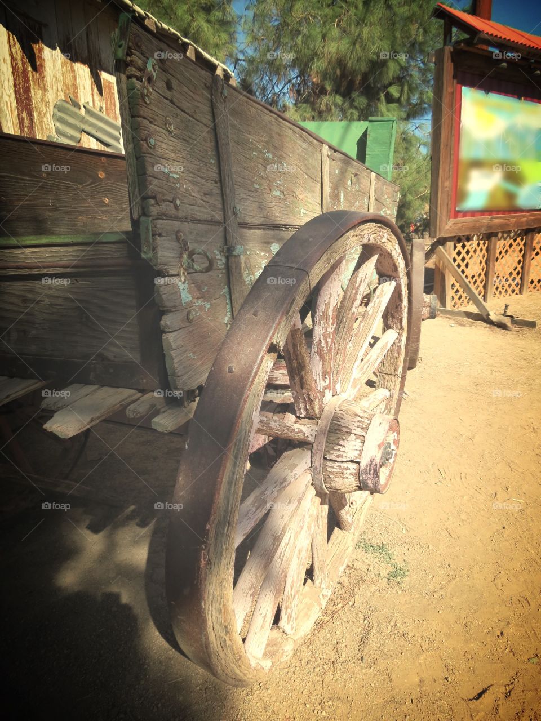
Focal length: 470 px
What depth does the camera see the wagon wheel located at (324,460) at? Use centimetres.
129.9cm
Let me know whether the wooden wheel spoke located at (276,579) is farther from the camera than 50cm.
yes
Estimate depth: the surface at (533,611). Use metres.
1.521m
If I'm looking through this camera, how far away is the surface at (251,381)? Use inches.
38.4in
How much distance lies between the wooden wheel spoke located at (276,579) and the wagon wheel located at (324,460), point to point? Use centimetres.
33.4cm
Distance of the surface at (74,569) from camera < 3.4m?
yes
